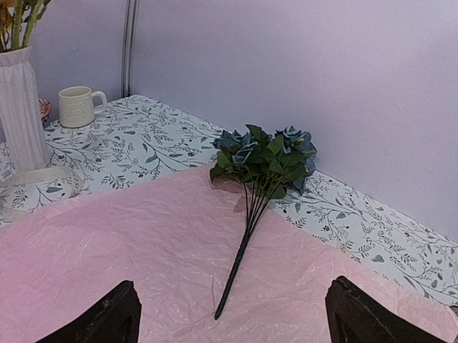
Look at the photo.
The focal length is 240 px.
Suppose the robot is aiming for the vase but is positioned above the green leaf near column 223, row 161 by mistake. To fix this, should it move right or left? Answer: Left.
From the camera's view, to catch the green leaf before it topples sideways into the vase, put the support on its left or right side? Answer: Left.
